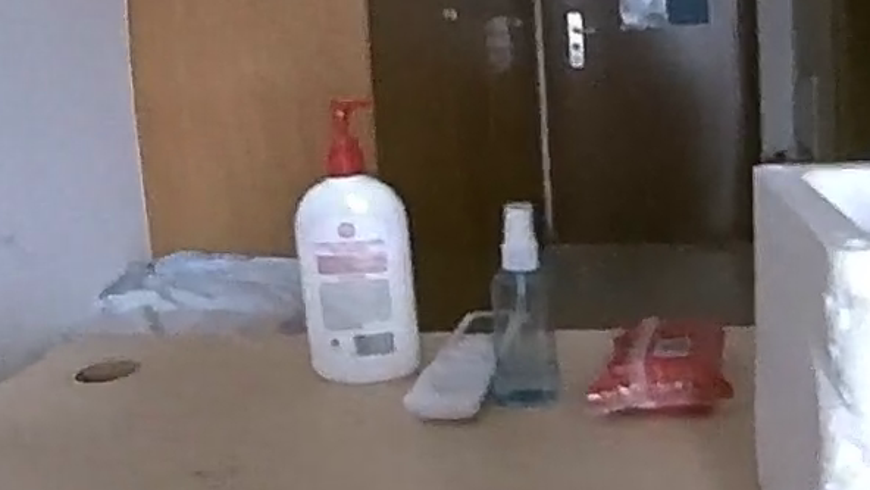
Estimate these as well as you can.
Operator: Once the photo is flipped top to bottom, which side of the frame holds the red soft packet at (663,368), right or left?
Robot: right
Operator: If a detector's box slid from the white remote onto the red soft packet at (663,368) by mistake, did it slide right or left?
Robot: right
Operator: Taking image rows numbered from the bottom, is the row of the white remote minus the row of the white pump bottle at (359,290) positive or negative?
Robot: negative
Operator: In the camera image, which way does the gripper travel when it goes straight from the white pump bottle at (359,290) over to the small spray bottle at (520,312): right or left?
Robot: right
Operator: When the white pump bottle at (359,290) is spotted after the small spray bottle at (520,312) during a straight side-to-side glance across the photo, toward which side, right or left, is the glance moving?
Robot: left
